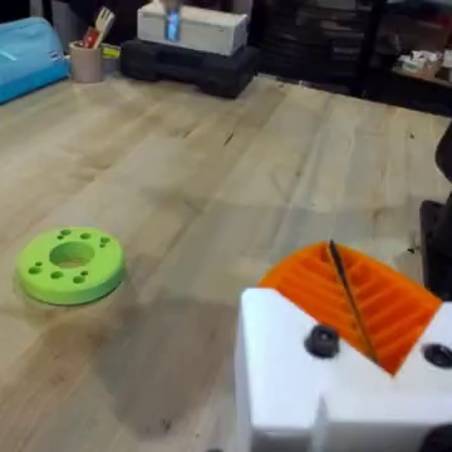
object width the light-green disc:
8.8 cm
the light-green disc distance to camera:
38.6 cm
